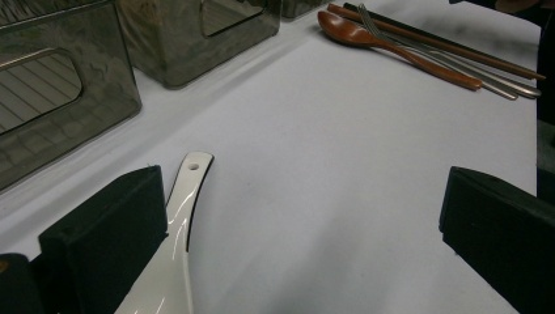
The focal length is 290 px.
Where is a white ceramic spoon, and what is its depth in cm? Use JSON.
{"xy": [159, 296], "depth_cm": 11.9}
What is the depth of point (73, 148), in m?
0.175
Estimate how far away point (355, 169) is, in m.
0.196
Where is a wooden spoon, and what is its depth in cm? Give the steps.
Pixel: (346, 32)
Opposite edges: (318, 20), (481, 85)
Span in the image = √((481 − 318)² + (85 − 20)²) = 175 px
Physical span ≈ 17.8 cm
Depth = focal length × physical span ÷ span in the image = 290 × 17.8 ÷ 175 = 29.5 cm
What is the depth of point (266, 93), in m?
0.237
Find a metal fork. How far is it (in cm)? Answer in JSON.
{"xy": [492, 84], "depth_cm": 28.8}
